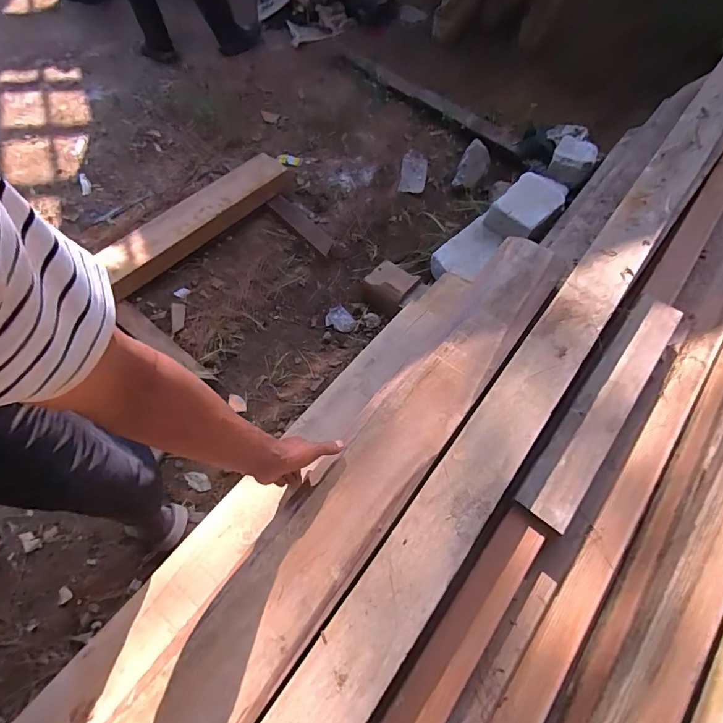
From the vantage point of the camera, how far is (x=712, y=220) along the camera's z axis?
3.432ft

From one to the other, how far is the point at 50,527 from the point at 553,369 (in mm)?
1157

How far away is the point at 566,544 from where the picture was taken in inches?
28.61

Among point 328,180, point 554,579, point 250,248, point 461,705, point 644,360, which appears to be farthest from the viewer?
point 328,180

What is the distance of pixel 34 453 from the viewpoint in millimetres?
492

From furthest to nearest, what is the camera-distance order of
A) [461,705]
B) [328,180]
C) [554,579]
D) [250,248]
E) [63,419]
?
[328,180] > [250,248] > [554,579] > [461,705] > [63,419]

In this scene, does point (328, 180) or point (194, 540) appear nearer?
point (194, 540)

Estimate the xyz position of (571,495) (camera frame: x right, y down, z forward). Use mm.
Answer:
(345, 221, 700)

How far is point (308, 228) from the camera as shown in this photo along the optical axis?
4.908ft

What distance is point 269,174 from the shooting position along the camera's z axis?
1449mm

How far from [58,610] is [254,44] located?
90.96 inches

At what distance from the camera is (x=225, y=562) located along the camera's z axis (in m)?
0.68

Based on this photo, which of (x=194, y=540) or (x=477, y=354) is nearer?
(x=194, y=540)

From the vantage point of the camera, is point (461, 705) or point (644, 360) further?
point (644, 360)

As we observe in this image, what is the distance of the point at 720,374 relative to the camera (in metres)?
0.89

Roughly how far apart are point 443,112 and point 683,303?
1.25 metres

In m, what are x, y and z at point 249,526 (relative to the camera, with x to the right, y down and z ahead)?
(-0.183, 0.269, 0.698)

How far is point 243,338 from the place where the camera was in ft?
4.18

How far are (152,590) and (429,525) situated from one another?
43.2 cm

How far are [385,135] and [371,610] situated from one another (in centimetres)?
167.9

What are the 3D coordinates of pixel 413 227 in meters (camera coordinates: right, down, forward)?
(0.181, -0.464, 1.478)

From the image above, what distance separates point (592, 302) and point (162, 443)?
73.4cm

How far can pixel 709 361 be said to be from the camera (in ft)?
2.96
